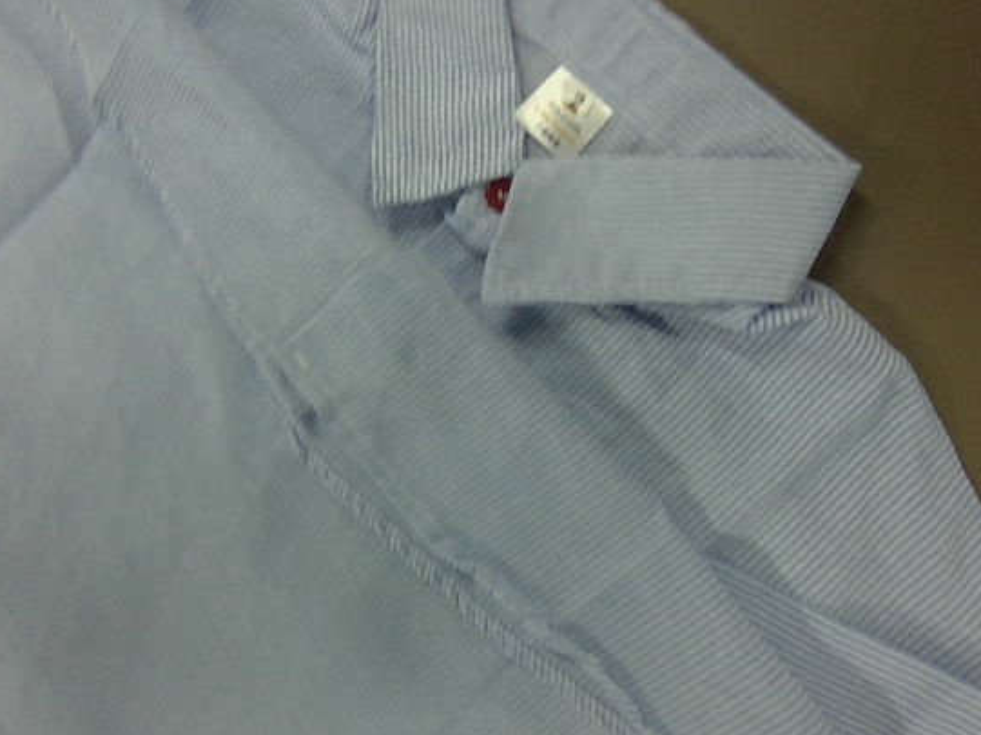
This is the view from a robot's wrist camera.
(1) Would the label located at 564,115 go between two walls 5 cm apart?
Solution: Yep.
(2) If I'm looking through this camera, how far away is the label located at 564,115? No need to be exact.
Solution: Around 28 cm.
